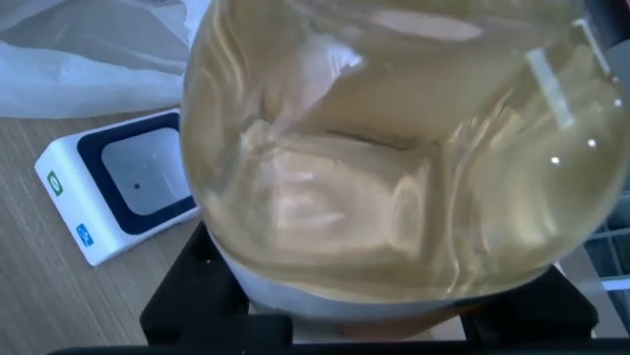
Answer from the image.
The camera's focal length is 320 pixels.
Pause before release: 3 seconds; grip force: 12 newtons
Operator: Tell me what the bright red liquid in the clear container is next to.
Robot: The liquid in the clear container is pale yellow, not bright red, and it is next to a white boxy device.
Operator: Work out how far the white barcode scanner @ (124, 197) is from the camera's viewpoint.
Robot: 25.4 cm
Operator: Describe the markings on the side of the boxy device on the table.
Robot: It has two small square logos, one green and one blue.
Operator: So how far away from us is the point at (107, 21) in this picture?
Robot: 34.9 cm
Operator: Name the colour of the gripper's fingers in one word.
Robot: Black
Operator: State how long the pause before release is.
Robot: 3 seconds
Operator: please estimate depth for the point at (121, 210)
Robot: 24.5 cm
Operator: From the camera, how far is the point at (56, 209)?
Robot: 26.3 cm
